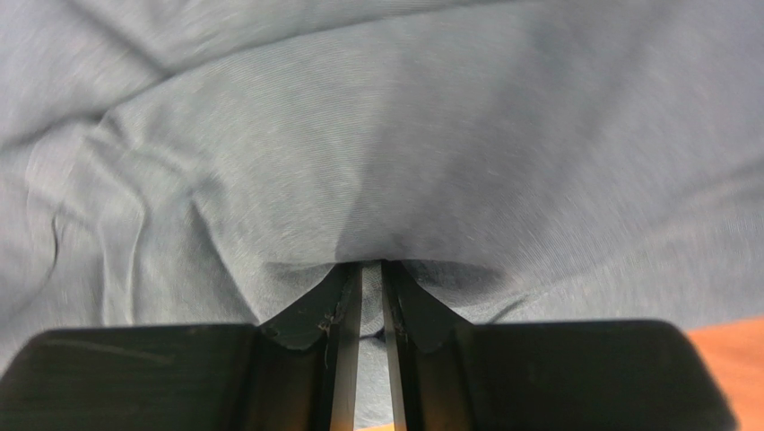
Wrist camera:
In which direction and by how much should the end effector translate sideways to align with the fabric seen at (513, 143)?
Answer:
4.5 cm right
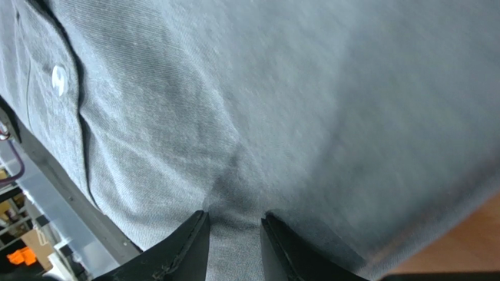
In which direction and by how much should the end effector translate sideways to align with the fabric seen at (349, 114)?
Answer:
3.3 cm right
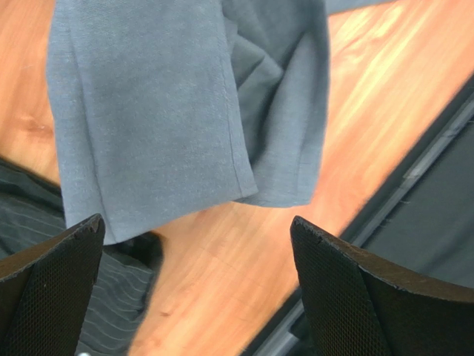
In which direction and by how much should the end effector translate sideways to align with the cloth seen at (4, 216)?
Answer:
17.8 cm left
